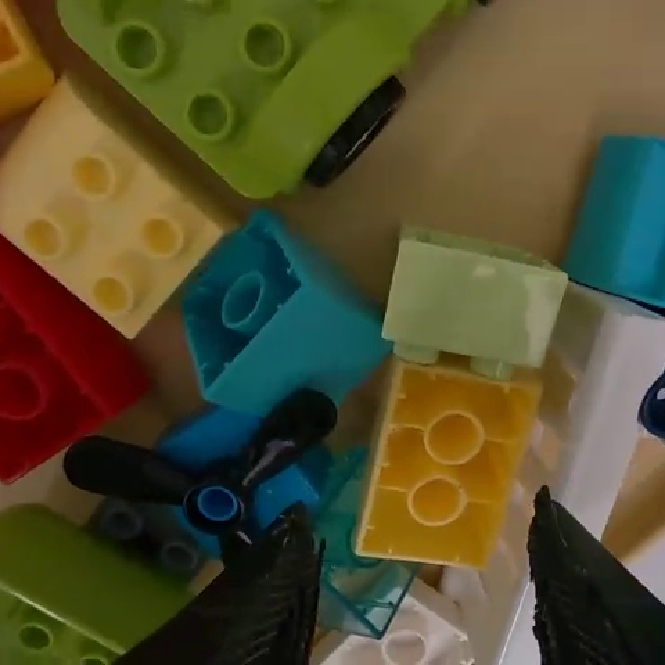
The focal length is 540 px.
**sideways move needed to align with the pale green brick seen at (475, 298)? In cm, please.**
right 1.1

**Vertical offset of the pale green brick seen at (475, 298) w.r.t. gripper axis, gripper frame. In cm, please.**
up 3.6

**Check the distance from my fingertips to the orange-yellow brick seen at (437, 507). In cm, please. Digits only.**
2.2

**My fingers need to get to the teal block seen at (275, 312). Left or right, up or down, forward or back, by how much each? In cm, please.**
left 2.8, up 3.0, forward 2.9

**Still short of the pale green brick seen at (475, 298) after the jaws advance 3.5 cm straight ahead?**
No

